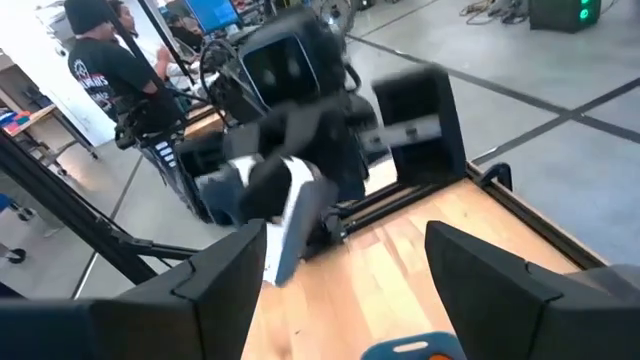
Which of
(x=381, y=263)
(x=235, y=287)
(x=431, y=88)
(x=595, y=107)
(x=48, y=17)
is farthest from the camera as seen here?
(x=48, y=17)

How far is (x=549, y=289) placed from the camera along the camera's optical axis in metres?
0.062

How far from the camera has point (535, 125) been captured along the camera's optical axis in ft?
6.860

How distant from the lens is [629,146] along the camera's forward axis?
5.543ft

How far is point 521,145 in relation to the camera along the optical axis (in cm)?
200.1

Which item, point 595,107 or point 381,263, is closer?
point 381,263

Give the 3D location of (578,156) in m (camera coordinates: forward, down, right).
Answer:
(1.763, -0.123, 1.428)

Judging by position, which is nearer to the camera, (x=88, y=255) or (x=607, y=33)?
(x=607, y=33)

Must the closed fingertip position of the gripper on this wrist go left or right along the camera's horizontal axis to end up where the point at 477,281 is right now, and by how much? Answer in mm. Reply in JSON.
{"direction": "right", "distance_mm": 28}

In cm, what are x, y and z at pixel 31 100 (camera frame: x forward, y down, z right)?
(477.1, -116.3, -425.7)

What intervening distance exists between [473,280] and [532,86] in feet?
9.610

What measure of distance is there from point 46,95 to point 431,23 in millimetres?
5625

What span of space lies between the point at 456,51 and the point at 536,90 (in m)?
1.305

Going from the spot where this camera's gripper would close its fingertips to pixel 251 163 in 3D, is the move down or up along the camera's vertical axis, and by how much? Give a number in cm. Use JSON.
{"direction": "up", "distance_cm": 2.7}

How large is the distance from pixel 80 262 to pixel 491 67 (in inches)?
162.00

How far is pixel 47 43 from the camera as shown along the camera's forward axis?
13.972 ft

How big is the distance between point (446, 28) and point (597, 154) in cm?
302.6

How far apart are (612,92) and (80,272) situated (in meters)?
4.234

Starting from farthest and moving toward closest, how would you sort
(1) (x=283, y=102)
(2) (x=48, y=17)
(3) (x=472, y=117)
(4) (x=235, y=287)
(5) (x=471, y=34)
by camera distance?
(2) (x=48, y=17), (5) (x=471, y=34), (3) (x=472, y=117), (1) (x=283, y=102), (4) (x=235, y=287)

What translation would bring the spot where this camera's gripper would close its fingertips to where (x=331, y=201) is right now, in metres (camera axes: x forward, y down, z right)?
(0.070, -0.006, -0.003)

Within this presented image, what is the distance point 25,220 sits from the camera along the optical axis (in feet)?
14.355

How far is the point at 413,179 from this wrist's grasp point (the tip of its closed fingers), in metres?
0.092

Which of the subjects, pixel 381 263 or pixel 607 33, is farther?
pixel 607 33

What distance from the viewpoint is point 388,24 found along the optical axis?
5.226 meters

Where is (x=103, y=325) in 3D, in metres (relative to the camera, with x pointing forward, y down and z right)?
(0.037, 0.017, -0.024)

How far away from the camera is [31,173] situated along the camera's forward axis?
0.518 metres

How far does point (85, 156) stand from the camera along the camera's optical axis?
17.000 ft
